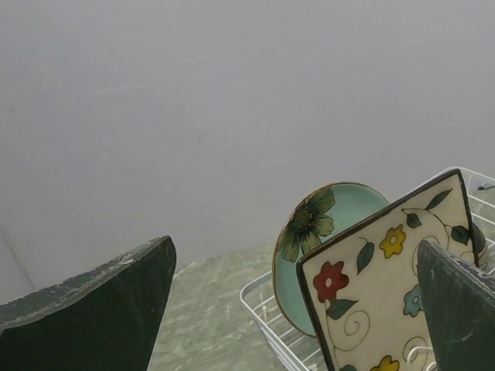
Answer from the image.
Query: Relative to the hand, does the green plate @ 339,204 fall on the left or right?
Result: Right, I think.
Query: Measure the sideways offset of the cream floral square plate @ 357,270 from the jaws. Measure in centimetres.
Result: Maybe 4.7 cm right.
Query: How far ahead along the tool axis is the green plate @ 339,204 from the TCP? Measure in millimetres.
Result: The green plate @ 339,204: 247 mm.
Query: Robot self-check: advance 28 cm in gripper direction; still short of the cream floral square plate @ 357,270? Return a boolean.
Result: False
